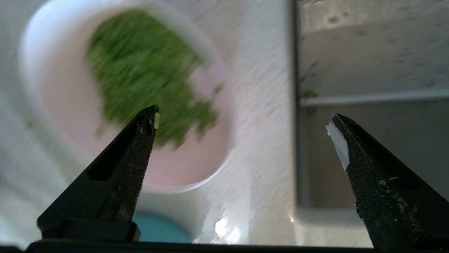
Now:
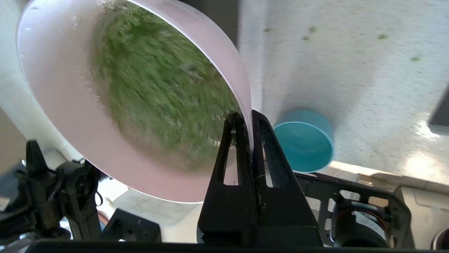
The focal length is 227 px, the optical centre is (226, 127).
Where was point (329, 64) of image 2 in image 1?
hidden
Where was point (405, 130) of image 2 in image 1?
[272, 224]
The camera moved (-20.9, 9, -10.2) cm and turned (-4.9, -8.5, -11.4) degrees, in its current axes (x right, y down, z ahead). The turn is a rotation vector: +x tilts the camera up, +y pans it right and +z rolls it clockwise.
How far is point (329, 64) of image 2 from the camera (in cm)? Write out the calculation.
In image 1: hidden, so can't triangulate
Depth: about 33.9 cm
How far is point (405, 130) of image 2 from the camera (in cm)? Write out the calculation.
In image 1: (272, 224)
Lens distortion: small
With the camera's turn undone = (272, 224) rotated by (4.9, 8.5, 11.4) degrees = (287, 215)
Shift in x = 287 - 405 = -118 px
Pixels from centre = 287 - 226 = 61 px
Depth = (focal length * move right - pixels from centre * move ahead) / shift = (227 * (-20.9) - 61 * (-10.2)) / (-118) = (-4744.3 - (-622.2)) / (-118) = -4122.1 / (-118) = 34.9 cm
